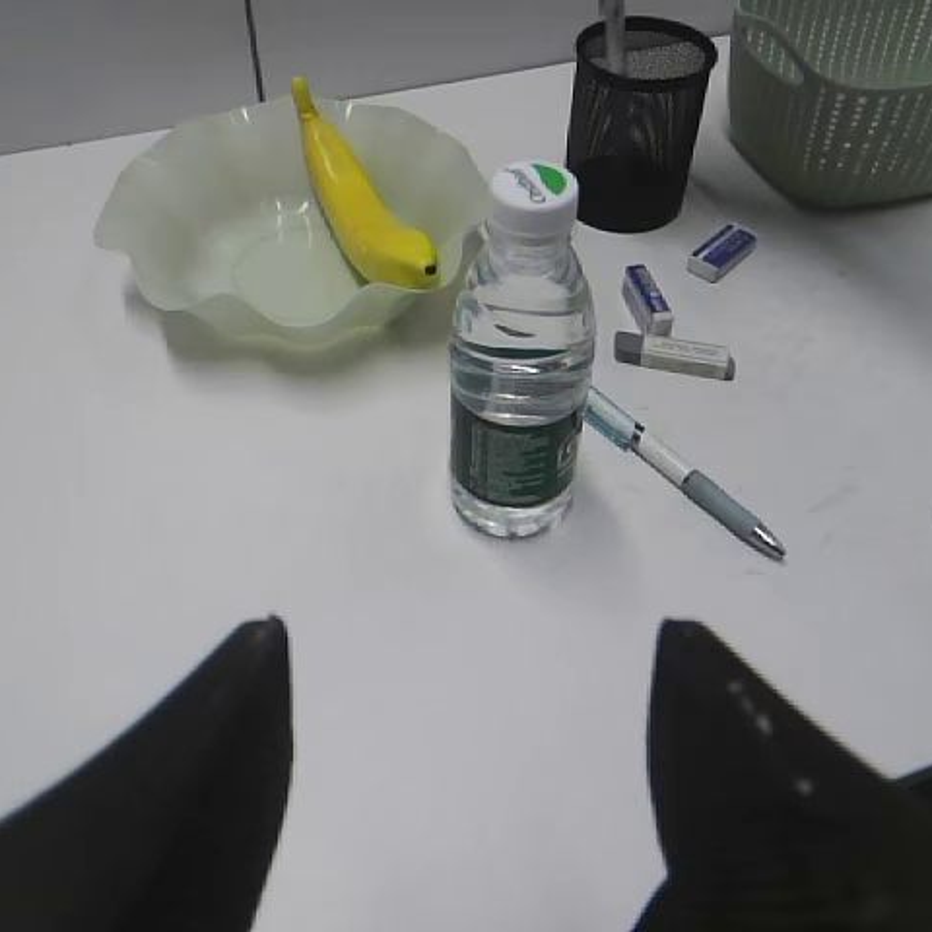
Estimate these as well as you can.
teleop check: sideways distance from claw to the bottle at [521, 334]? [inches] right: 0.9 inches
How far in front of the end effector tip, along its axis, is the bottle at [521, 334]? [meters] approx. 0.241 meters
